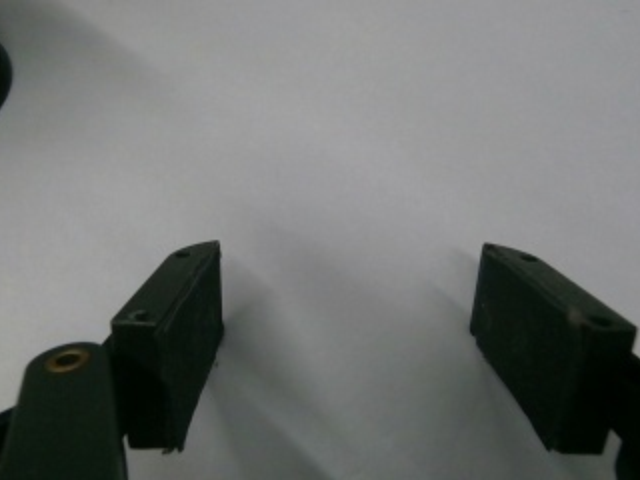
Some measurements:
Q1. what is the distance from camera to the surface at (x=29, y=95) minus the distance to the surface at (x=125, y=215)
In centimeters, please.
A1. 2.5 centimeters

Q2. Estimate the distance between the camera and the surface at (x=161, y=417). In centimeters, please.
A2. 6.1 centimeters

Q3. Compared with the surface at (x=455, y=405), is the surface at (x=343, y=169) farther from the camera?
A3. yes

Q4. Measure the straight-line distance from the surface at (x=161, y=417) to the surface at (x=371, y=105). In centimeters, please.
A4. 11.7 centimeters

Q5. Between the surface at (x=125, y=215) and the surface at (x=571, y=27), how far is it? In centimeters, please.
A5. 17.7 centimeters

Q6. Does the surface at (x=371, y=105) lie beyond 6 centimeters of the camera?
A6. yes

Q7. The surface at (x=571, y=27) is how far from the camera? In centimeters, please.
A7. 17.0 centimeters

Q8. How far from the surface at (x=29, y=95) is the surface at (x=343, y=169)? In centimeters, please.
A8. 11.3 centimeters

